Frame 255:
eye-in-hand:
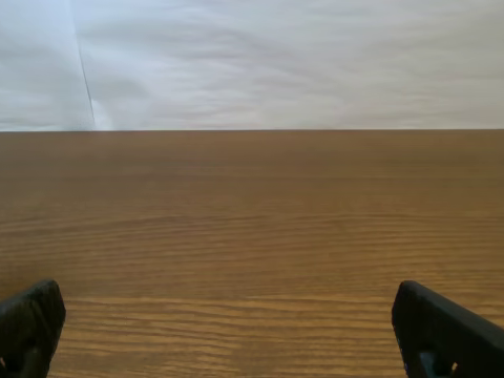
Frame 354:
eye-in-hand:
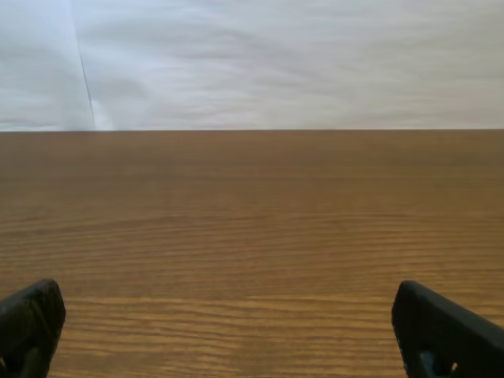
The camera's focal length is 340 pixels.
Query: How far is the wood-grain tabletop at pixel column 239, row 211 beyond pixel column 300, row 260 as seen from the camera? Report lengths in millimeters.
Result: Approx. 68 millimetres.
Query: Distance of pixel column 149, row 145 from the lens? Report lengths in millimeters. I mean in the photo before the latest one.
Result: Approx. 574 millimetres.
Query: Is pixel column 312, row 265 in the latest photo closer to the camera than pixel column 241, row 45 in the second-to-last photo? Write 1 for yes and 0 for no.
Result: 1
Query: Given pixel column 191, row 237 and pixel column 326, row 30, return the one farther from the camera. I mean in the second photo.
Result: Pixel column 326, row 30.
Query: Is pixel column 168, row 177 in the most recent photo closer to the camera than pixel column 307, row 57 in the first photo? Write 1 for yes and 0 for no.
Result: 1
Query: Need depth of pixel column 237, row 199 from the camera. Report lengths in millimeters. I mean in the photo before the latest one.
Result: Approx. 447 millimetres.
